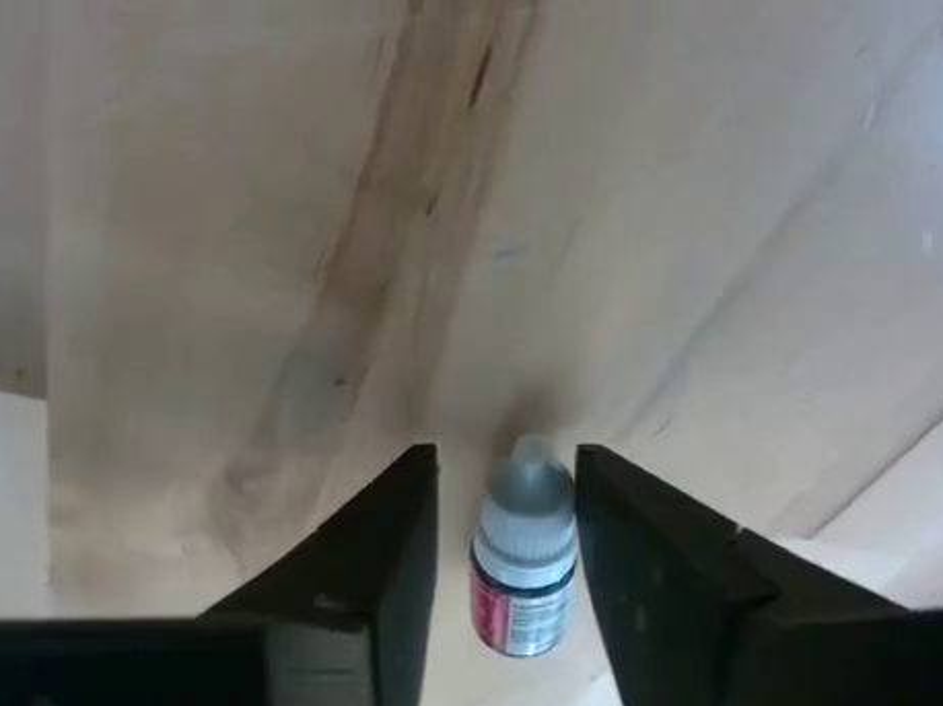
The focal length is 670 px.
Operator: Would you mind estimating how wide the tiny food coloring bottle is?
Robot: 1.7 cm
